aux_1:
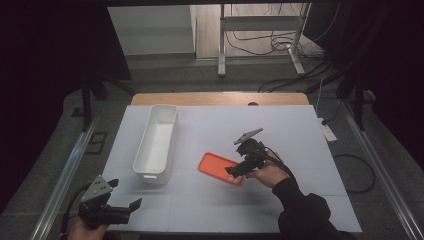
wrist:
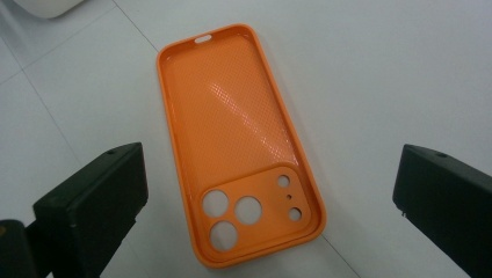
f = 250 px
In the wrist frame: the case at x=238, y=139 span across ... 7.7 centimetres
